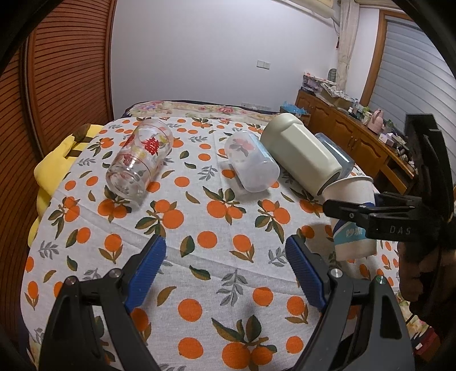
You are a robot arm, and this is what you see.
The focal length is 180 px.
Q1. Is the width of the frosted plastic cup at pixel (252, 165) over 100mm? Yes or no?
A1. no

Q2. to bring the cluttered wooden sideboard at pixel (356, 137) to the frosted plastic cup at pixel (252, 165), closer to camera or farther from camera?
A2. closer

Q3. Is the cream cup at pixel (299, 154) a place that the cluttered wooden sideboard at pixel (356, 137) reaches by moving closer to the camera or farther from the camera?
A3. closer

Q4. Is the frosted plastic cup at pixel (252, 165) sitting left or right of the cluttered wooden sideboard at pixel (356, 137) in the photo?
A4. left

